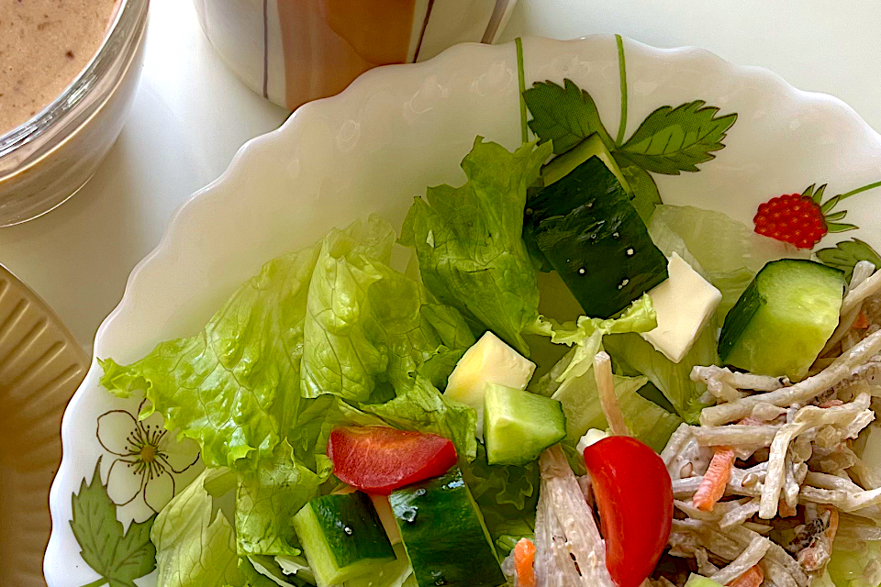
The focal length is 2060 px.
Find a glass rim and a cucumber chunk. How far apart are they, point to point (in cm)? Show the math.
Glass rim: at (5, 140), depth ≈ 36.9 cm
Cucumber chunk: at (596, 239), depth ≈ 37.8 cm
Difference in the image plane ≈ 10.9 cm
Depth difference = 37.8 − 36.9 = 0.9 cm
Total distance = √(difference in the image plane² + depth difference²) = √(10.9² + 0.9²) = 10.9 cm
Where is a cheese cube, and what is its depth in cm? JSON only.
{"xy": [680, 308], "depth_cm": 37.8}
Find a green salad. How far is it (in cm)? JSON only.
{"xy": [569, 576], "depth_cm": 36.7}
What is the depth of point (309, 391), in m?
0.375
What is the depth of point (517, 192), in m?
0.382
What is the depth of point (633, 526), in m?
0.363
